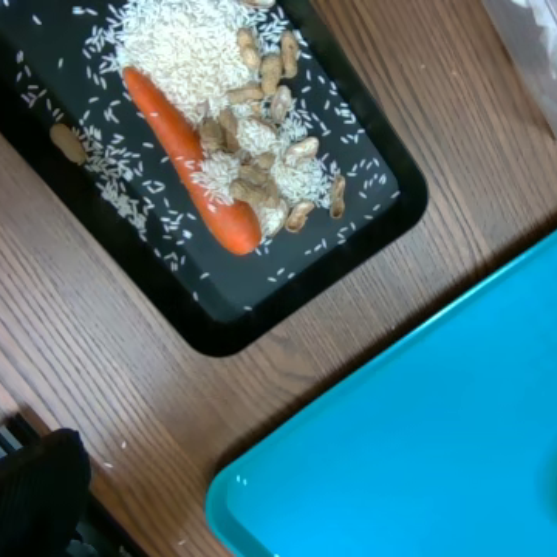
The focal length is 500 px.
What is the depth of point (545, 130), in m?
0.352
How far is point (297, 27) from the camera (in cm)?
31.8
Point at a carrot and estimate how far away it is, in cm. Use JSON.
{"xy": [187, 157], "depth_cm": 31.2}
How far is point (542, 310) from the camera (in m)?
0.386
